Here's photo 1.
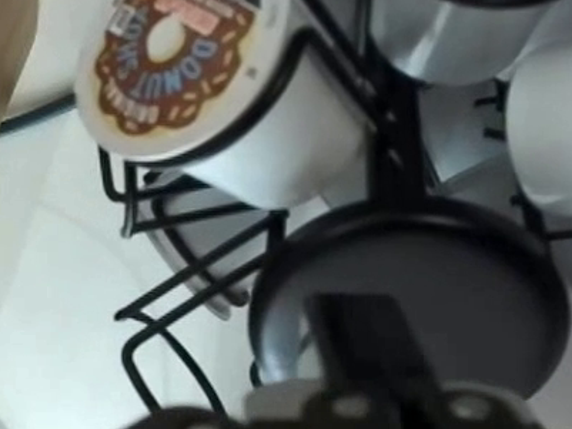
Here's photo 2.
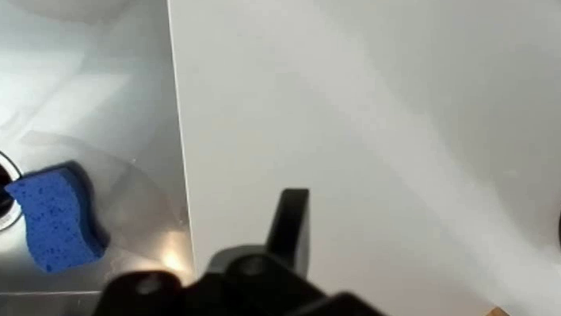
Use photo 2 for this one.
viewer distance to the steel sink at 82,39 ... 18 in
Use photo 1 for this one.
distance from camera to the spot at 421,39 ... 9 in
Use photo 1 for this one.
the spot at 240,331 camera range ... 27 in
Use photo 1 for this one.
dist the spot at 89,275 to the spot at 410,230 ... 19 in
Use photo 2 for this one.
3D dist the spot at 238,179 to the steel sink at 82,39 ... 6 in
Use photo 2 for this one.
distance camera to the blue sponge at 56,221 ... 21 in
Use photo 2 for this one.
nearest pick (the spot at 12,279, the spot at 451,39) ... The spot at 451,39
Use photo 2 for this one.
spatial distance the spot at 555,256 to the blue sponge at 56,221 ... 17 in
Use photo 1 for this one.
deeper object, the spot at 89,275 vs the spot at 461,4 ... The spot at 89,275
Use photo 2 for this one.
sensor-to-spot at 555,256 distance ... 20 in
